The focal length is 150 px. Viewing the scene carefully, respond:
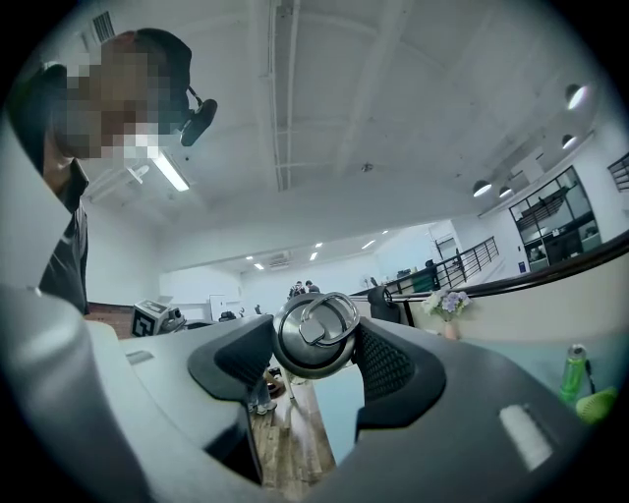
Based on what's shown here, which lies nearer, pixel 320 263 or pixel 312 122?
pixel 312 122

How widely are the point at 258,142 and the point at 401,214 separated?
322.4 cm

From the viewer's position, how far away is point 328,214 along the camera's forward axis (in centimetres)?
293.6

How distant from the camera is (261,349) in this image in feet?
0.24

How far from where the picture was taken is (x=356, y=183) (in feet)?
10.40

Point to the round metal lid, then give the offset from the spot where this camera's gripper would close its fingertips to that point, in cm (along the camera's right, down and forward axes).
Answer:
(315,332), offset (0.7, -0.3, -3.0)

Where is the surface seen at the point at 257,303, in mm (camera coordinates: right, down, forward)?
(-2173, 2134, 5025)

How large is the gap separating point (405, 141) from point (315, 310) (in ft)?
11.76

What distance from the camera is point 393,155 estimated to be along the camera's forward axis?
2697 millimetres

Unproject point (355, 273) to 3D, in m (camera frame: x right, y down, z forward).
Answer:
(1.488, 1.073, 5.426)

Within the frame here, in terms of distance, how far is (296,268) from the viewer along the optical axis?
5421 millimetres

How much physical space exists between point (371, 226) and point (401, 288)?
1.50 metres

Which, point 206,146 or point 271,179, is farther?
point 271,179

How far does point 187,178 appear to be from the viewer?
75.97 inches

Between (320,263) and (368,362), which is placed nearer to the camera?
(368,362)

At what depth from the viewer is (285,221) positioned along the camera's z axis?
2.79m

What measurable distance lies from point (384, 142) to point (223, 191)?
10.783 ft

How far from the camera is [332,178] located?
3.14m
